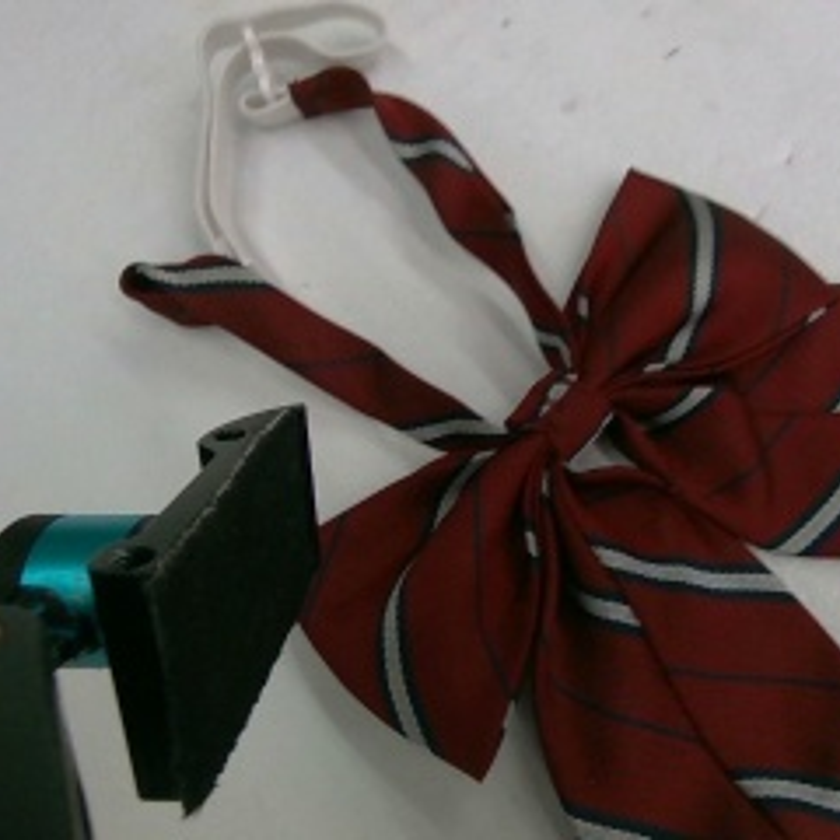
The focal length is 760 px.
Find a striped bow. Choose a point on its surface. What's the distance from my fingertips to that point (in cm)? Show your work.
Where the fingertips would meet: at (574, 463), depth ≈ 11.2 cm
Striped bow: at (554, 579), depth ≈ 14.0 cm
Forward = object depth - fingertip depth = 14.0 - 11.2 = 2.8 cm
Right of the fingertips ≈ -0.1 cm
Down from the fingertips ≈ 2.3 cm
Total distance = √(forward² + right² + down²) = √(2.8² + (-0.1)² + 2.3²) = 3.6 cm
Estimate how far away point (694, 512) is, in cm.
15.2
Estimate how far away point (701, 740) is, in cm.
13.7
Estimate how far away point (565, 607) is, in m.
0.14
